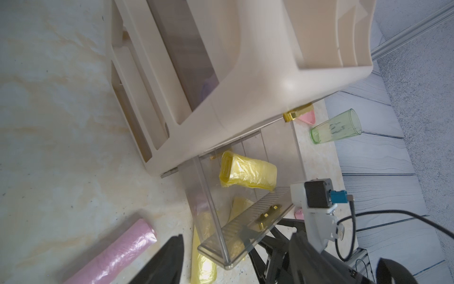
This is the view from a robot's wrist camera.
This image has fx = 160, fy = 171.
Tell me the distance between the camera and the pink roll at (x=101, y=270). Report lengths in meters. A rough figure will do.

0.18 m.

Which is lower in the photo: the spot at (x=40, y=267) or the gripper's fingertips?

The spot at (x=40, y=267).

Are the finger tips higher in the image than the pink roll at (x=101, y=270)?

Yes.

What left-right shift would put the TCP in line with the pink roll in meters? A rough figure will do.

0.15 m left.

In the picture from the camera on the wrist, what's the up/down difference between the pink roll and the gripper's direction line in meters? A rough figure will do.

0.10 m down.

